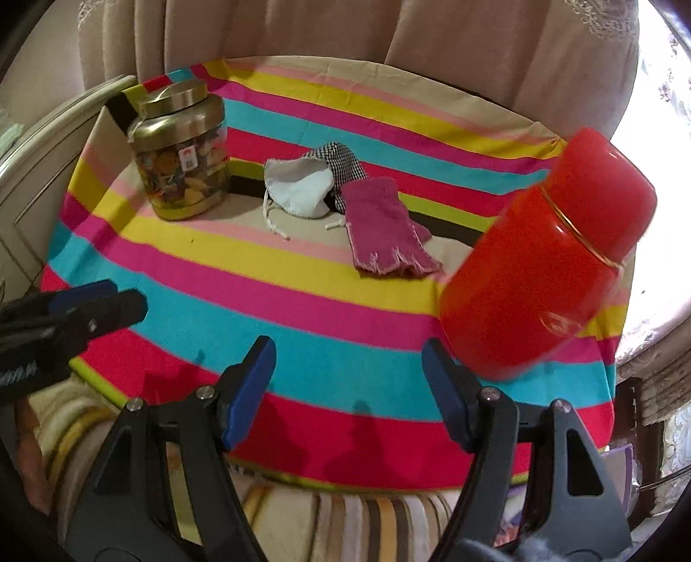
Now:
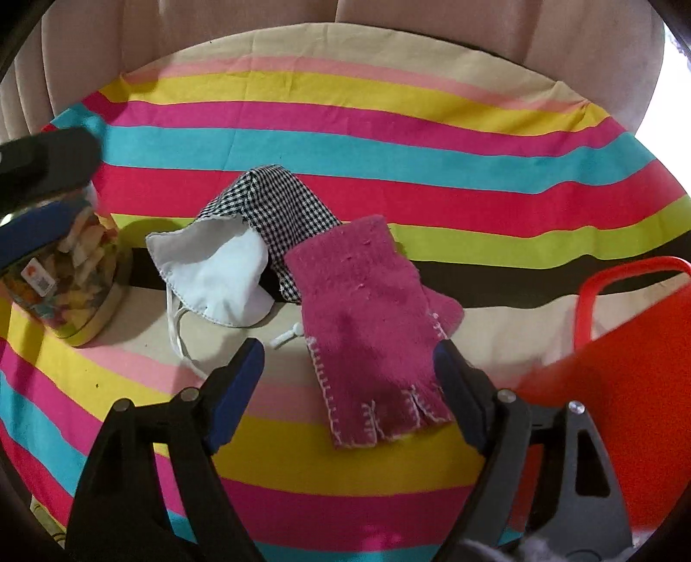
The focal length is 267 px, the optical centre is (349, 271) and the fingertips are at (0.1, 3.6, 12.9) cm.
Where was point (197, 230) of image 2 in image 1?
[298, 163]
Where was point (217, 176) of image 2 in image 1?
[294, 146]
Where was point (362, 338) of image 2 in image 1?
[374, 229]
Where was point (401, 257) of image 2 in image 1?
[400, 202]
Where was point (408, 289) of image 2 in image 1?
[402, 216]
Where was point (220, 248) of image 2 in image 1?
[307, 176]
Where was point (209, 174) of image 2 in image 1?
[289, 144]
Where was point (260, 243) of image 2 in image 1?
[331, 176]
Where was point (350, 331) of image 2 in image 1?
[368, 225]
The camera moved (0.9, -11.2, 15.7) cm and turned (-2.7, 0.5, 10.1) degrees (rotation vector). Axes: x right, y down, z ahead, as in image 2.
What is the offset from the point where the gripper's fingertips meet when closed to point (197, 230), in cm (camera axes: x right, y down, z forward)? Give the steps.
Match in image 1: (298, 163)
Lens distortion: too large to triangulate
Depth by eye ≈ 15.4 cm
Right of the camera ≈ -10.0 cm
Down from the camera ≈ -2.7 cm
Offset = (right, down, depth) − fingertips = (-10.0, -2.7, 15.4) − (0.1, 3.6, 12.9) = (-10.1, -6.3, 2.5) cm
Would the fingertips close on that exact spot? no
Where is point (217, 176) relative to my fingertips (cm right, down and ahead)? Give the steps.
Match in image 1: (294, 146)
Lens distortion: too large to triangulate
Depth by eye ≈ 26.3 cm
Right of the camera ≈ -15.0 cm
Down from the camera ≈ -10.8 cm
Offset = (right, down, depth) − fingertips = (-15.0, -10.8, 26.3) − (0.1, 3.6, 12.9) = (-15.1, -14.4, 13.4) cm
Would the fingertips close on that exact spot? no
